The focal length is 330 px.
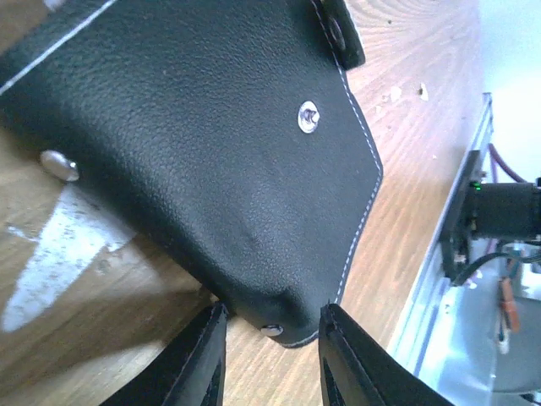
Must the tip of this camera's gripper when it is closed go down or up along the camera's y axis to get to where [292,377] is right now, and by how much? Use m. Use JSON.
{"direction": "down", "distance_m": 0.034}

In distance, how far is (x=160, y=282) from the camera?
0.084 metres

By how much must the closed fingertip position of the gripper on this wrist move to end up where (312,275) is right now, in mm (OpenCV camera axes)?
(13, -12, 10)

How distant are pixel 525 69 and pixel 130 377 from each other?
0.674 meters

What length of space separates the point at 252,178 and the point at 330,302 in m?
0.055

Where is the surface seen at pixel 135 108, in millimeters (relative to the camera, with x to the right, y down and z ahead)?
(-25, -18, 61)

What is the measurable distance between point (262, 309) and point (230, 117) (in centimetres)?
5.1

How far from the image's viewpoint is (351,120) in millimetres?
125

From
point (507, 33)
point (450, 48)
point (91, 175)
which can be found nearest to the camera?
point (91, 175)

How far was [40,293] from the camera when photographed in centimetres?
6.4

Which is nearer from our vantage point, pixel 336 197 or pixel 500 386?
pixel 336 197

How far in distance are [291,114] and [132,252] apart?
57 mm

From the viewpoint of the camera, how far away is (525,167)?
0.599m

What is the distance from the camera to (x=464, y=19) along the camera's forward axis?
0.384 meters

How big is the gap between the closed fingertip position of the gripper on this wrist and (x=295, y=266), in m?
0.018

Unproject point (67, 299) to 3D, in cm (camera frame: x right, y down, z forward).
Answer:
(-4.2, 1.9, 6.8)

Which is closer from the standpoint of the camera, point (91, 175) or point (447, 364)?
point (91, 175)

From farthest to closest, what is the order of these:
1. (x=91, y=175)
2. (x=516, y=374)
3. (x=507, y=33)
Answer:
(x=516, y=374) > (x=507, y=33) > (x=91, y=175)

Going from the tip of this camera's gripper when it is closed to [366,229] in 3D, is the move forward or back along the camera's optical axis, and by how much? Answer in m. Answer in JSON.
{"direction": "forward", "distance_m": 0.087}

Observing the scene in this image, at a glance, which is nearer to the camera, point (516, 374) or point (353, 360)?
point (353, 360)

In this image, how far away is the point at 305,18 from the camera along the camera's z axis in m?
0.101

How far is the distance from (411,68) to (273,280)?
8.43 inches

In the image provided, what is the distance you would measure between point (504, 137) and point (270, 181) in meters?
0.672

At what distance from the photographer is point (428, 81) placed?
0.897 feet

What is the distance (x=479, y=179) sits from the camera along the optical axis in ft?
1.425

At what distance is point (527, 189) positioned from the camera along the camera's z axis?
334 millimetres

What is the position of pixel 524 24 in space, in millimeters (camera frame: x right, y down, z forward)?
(379, -271, 488)
